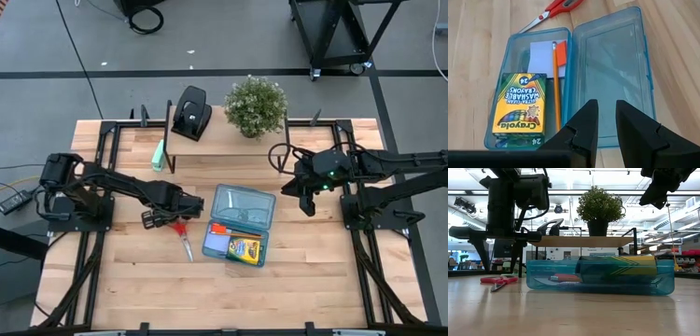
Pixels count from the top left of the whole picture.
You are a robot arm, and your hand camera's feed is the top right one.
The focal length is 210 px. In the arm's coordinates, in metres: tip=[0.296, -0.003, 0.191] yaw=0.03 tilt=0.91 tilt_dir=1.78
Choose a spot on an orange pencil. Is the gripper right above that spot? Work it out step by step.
Orange pencil: pixel (556, 84)
Going straight down, the gripper lands at: (631, 159)
Error right in the image ≈ -0.112 m
Error up in the image ≈ 0.119 m
Image right, in the arm's axes = (cos(yaw), sin(yaw)) = (cos(0.03), sin(0.03)) = (1.000, 0.030)
Image up, in the arm's axes = (-sin(yaw), cos(yaw)) = (-0.030, 1.000)
Move = error right * image right + error up * image up = -0.112 * (1.000, 0.030) + 0.119 * (-0.030, 1.000) = (-0.116, 0.116) m
Target = tip + move = (0.296, -0.003) + (-0.116, 0.116) = (0.180, 0.113) m
Length of the move = sqrt((-0.116)^2 + 0.116^2) = 0.164 m
Lined up (within 0.02 m)? 0.164 >= 0.02, so no
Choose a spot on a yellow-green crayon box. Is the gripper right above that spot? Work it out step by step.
Yellow-green crayon box: pixel (520, 104)
Going straight down, the gripper lands at: (631, 159)
Error right in the image ≈ -0.159 m
Error up in the image ≈ 0.078 m
Image right, in the arm's axes = (cos(yaw), sin(yaw)) = (cos(0.03), sin(0.03)) = (1.000, 0.030)
Image up, in the arm's axes = (-sin(yaw), cos(yaw)) = (-0.030, 1.000)
Move = error right * image right + error up * image up = -0.159 * (1.000, 0.030) + 0.078 * (-0.030, 1.000) = (-0.161, 0.073) m
Target = tip + move = (0.296, -0.003) + (-0.161, 0.073) = (0.135, 0.070) m
Length of the move = sqrt((-0.161)^2 + 0.073^2) = 0.177 m
Lined up (within 0.02 m)? 0.177 >= 0.02, so no
